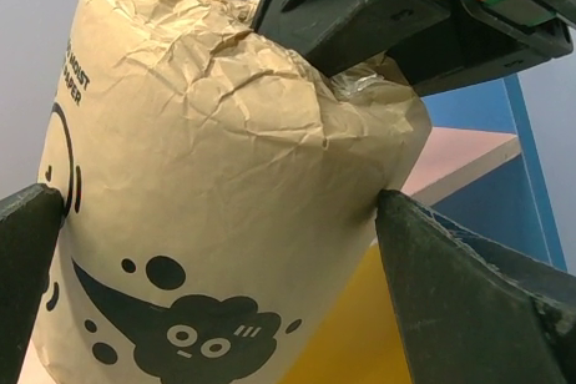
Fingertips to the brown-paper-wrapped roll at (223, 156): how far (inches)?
Approx. 1.5 in.
